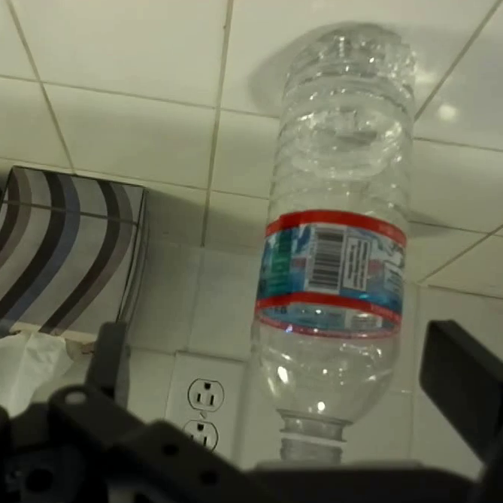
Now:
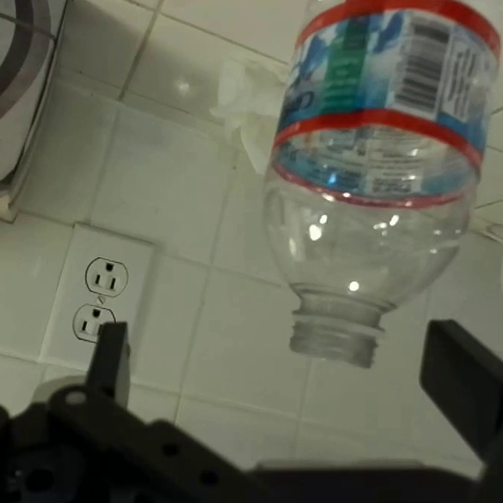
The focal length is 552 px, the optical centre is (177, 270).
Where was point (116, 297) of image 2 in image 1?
[216, 411]
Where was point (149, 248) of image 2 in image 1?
[240, 366]
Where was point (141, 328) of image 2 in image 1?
[241, 438]
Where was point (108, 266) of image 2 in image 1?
[206, 385]
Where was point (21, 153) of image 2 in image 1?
[119, 312]
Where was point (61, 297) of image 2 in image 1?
[170, 417]
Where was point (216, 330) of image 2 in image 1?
hidden
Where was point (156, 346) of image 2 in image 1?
[257, 453]
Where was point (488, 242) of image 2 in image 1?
out of view
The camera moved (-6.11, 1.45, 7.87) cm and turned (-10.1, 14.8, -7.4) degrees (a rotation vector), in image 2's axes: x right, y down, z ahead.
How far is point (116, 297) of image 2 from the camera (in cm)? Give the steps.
Same point in image 1: (216, 411)
Lens distortion: small
Without the rotation = (216, 411) rotated by (10.1, -14.8, 7.4) degrees = (61, 307)
Parallax in x = 61 - 116 = -55 px
Pixels from centre = 61 - 177 = -116 px
Depth = (focal length * move right - pixels from centre * move ahead) / parallax = (552 * (-6.11) - (-116) * 7.87) / (-55) = (-3372.72 - (-912.92)) / (-55) = -2459.8 / (-55) = 44.7 cm
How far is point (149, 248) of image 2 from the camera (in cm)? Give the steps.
Same point in image 1: (240, 366)
Lens distortion: small
Without the rotation = (240, 366) rotated by (10.1, -14.8, 7.4) degrees = (90, 266)
Parallax in x = 90 - 149 = -59 px
Pixels from centre = 90 - 177 = -87 px
Depth = (focal length * move right - pixels from centre * move ahead) / parallax = (552 * (-6.11) - (-87) * 7.87) / (-59) = (-3372.72 - (-684.69)) / (-59) = -2688.03 / (-59) = 45.6 cm
